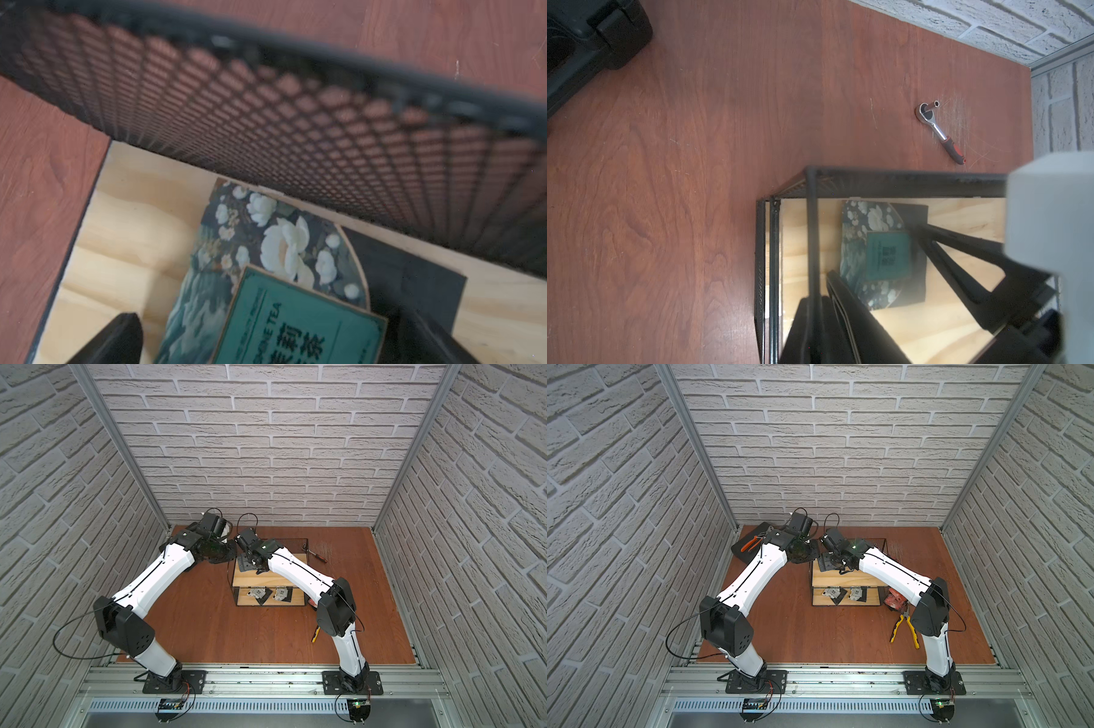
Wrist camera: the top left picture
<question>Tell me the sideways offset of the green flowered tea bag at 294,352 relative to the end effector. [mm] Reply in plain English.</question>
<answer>About 5 mm to the right.</answer>
